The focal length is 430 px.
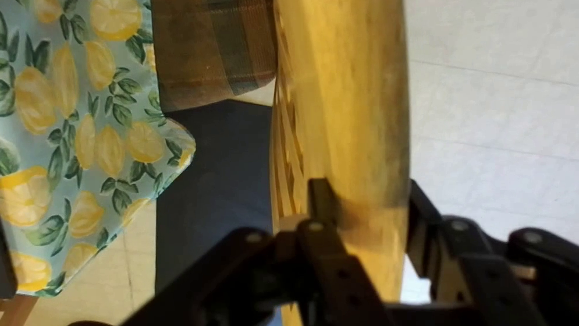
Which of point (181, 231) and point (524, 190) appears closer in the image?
point (524, 190)

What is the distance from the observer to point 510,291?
0.301ft

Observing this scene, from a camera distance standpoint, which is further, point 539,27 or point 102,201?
point 539,27

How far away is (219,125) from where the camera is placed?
1.31 m

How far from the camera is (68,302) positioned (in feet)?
6.35

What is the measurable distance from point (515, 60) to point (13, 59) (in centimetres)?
113.6

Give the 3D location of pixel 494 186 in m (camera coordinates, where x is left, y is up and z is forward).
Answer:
(-0.650, -0.074, 1.355)

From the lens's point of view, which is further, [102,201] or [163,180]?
[163,180]

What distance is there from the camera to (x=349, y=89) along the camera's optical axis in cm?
13.3

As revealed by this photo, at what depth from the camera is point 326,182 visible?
0.16 meters

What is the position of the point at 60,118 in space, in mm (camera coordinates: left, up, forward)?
(278, 54, 517)

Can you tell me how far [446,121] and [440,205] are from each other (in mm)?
321

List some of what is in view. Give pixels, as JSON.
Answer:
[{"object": "plaid cushion", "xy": [212, 29]}]

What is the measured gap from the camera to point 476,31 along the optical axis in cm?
109.1

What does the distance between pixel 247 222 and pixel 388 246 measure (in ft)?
4.54

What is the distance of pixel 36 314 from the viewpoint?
6.603 ft

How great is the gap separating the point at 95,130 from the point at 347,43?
1.855 feet

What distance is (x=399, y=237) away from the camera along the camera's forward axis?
0.16 metres
